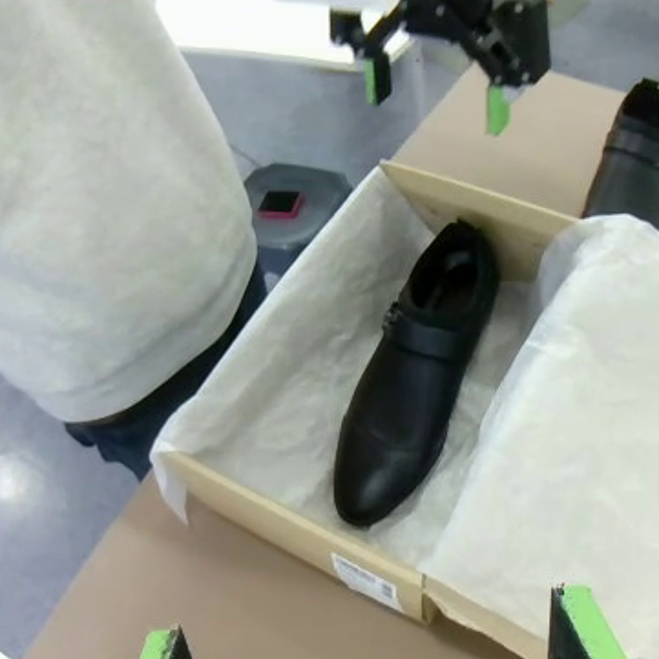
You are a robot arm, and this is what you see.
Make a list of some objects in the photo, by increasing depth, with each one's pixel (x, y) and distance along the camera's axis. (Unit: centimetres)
black leather shoe: [393, 433], 51.7 cm
white tissue paper: [267, 418], 58.0 cm
dark gray stool: [291, 203], 142.2 cm

